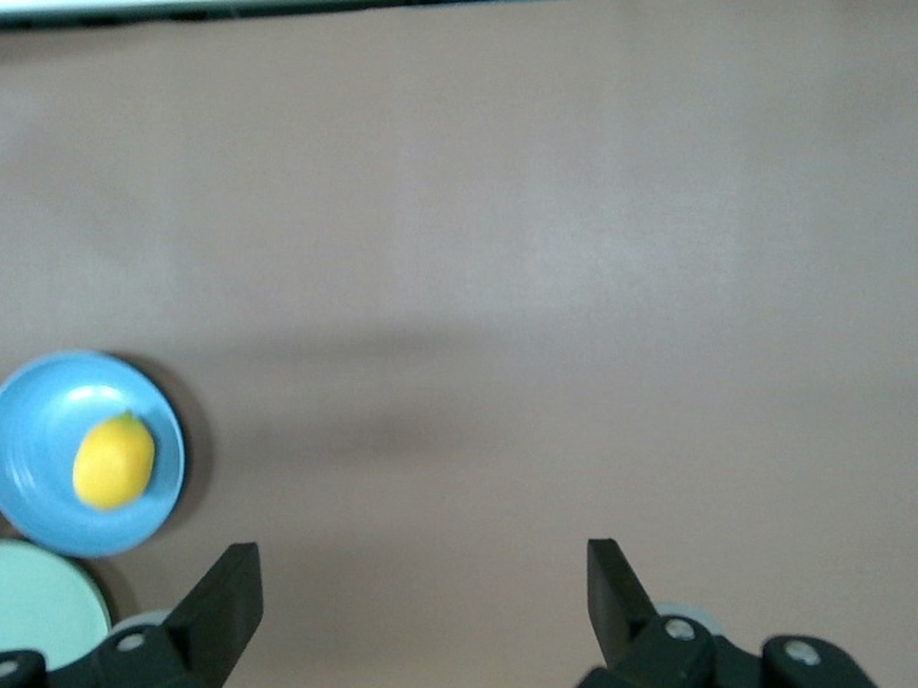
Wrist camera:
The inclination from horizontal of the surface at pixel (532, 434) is 0°.
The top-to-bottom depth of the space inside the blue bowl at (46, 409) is 1.5 cm.
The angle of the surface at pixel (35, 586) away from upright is 88°.
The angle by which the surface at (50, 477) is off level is 9°.
